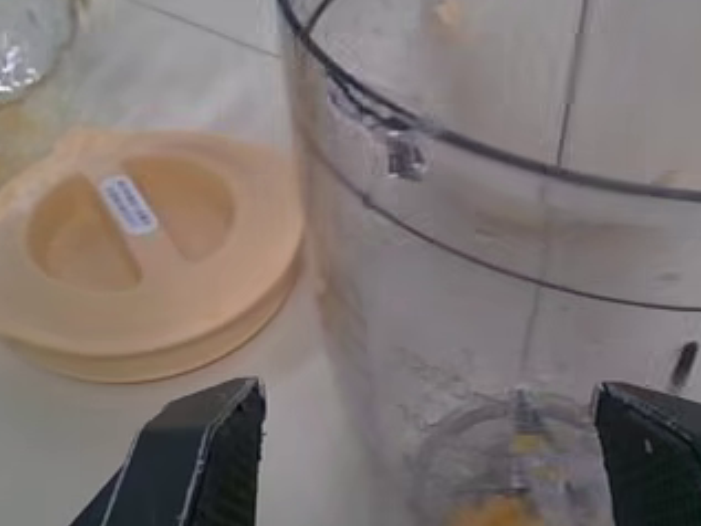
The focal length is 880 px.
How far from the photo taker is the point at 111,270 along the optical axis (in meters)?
0.330

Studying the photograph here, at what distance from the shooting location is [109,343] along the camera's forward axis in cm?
30.4

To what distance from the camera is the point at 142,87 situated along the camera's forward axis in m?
0.429

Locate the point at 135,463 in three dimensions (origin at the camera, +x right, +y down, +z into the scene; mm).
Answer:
(-18, 17, 71)

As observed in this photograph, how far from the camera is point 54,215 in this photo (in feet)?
1.142

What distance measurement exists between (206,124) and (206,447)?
0.348 metres

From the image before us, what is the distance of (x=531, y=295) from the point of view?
121mm

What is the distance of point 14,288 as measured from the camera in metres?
0.318

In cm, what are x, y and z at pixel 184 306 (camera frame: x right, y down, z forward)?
(-6.0, 1.6, 31.5)

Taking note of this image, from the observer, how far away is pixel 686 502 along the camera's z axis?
72 millimetres

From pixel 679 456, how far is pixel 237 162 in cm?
31.2

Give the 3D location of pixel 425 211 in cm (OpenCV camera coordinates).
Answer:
(1.0, -0.7, 12.0)

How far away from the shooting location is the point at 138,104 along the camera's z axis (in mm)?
419

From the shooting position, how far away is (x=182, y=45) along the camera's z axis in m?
0.459
